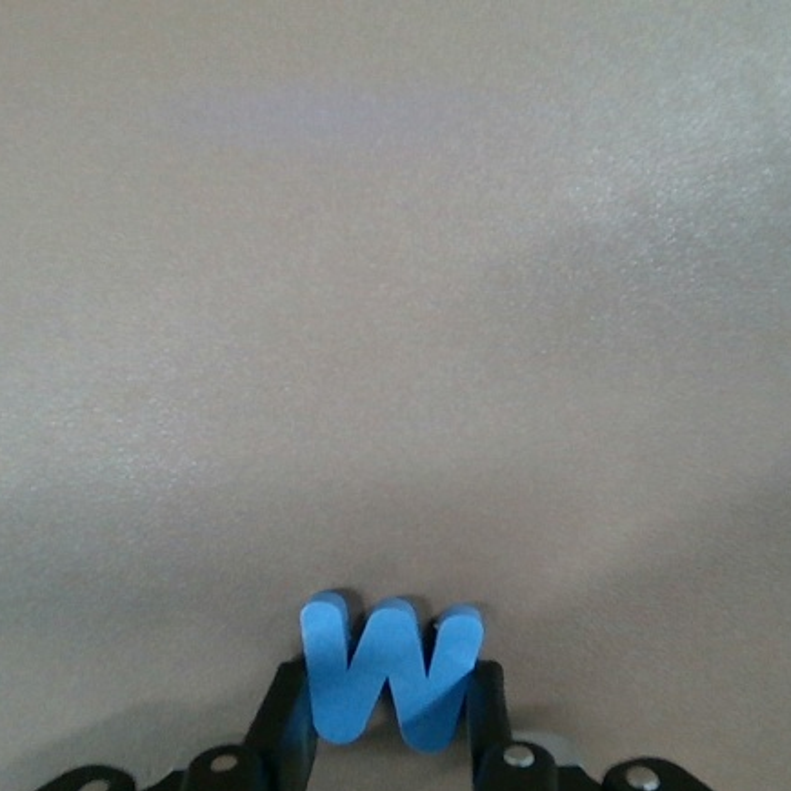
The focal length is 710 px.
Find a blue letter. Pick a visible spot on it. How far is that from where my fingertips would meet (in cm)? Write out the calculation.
Where the fingertips would meet: at (389, 695), depth ≈ 16.4 cm
Blue letter: at (388, 655), depth ≈ 14.4 cm
Forward = object depth - fingertip depth = 14.4 - 16.4 = -2.0 cm
Right of the fingertips ≈ 0.1 cm
Down from the fingertips ≈ -1.5 cm
Straight-line distance = √(forward² + right² + down²) = √((-2.0)² + 0.1² + (-1.5)²) = 2.5 cm
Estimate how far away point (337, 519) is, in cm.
15.4
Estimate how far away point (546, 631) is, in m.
0.15
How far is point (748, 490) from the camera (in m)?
0.15
